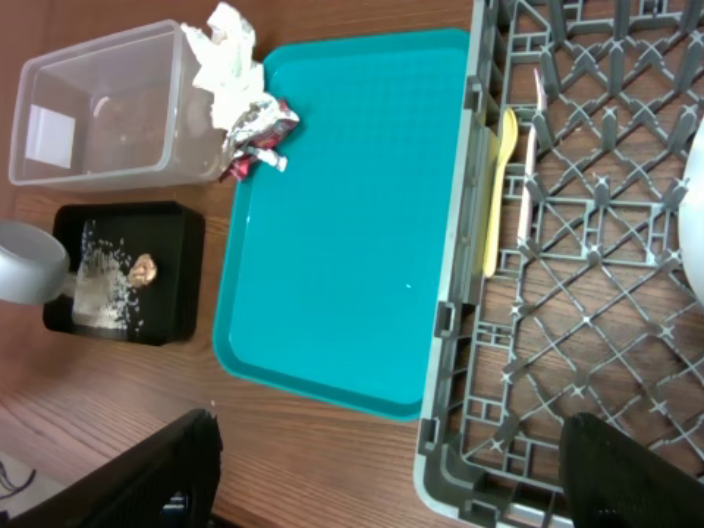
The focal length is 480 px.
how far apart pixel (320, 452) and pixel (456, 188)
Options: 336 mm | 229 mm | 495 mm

336 mm

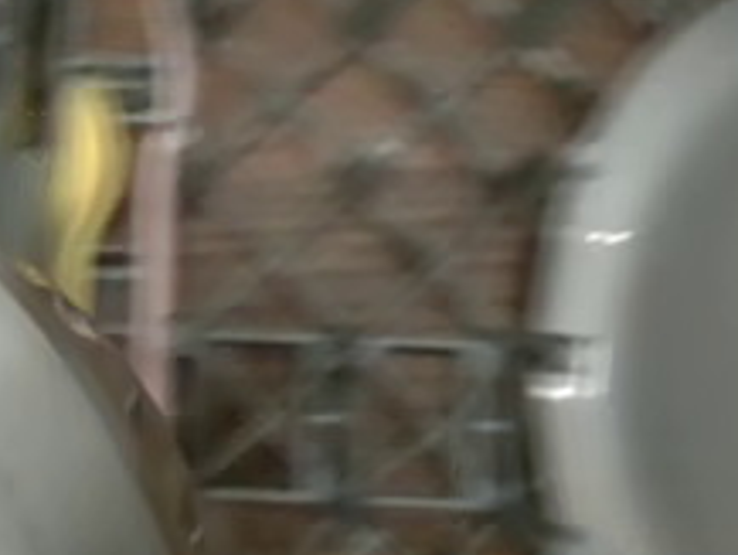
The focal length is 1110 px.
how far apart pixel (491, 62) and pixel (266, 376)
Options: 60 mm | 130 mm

130 mm

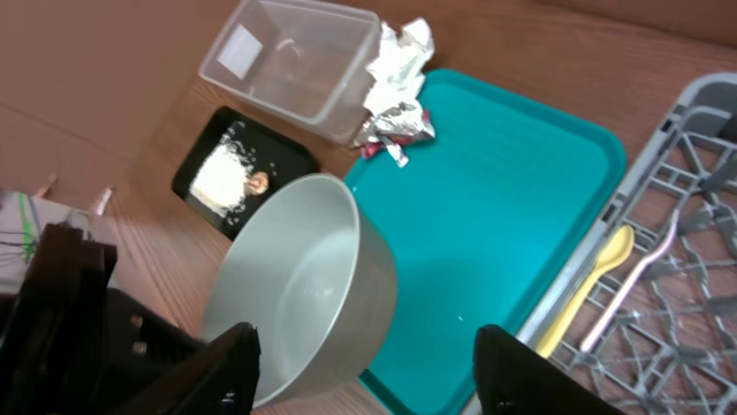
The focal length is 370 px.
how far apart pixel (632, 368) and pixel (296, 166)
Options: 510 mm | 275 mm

510 mm

